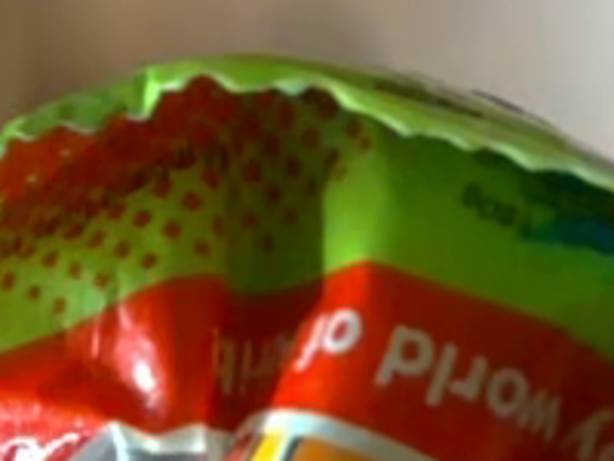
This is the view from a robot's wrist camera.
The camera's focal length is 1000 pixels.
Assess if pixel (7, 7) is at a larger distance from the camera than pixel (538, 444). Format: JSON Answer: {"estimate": true}
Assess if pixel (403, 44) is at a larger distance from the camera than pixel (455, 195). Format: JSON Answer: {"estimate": true}
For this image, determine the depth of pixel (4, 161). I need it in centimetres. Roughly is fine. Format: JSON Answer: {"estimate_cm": 8}
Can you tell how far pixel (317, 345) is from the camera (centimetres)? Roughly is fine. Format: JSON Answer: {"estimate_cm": 7}
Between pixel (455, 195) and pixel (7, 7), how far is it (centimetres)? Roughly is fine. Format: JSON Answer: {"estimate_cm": 55}
